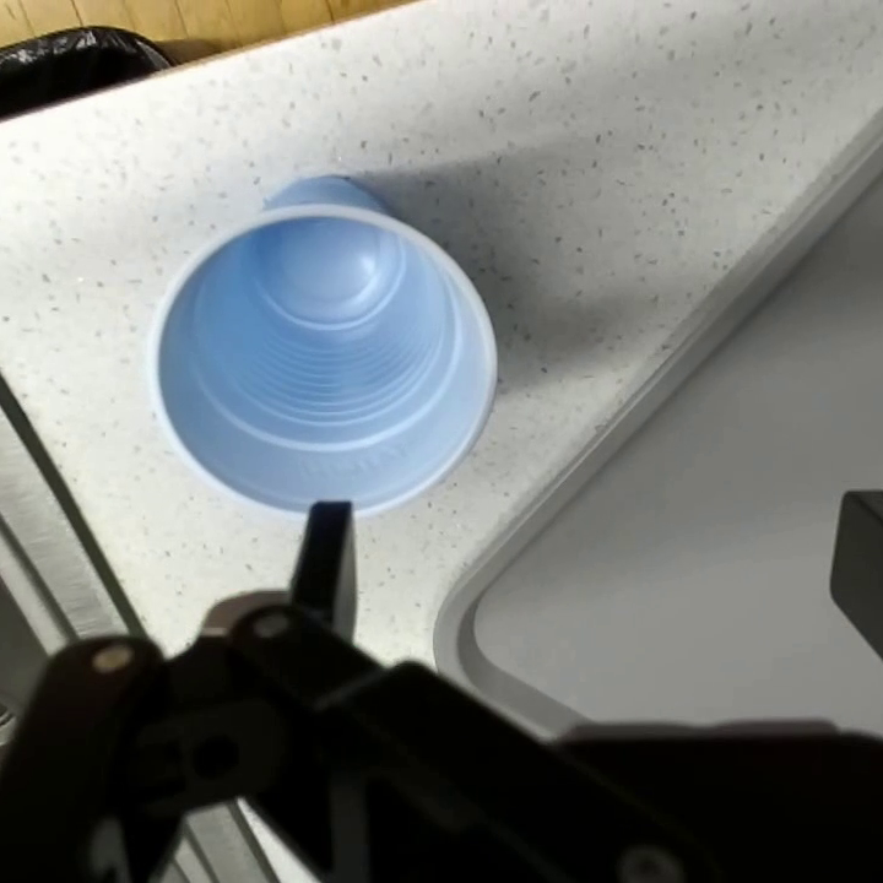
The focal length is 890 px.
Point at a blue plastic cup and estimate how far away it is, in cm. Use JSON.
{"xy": [326, 366], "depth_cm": 32.7}
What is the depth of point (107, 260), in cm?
33.9
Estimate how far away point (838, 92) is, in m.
0.33
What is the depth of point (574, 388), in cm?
37.7
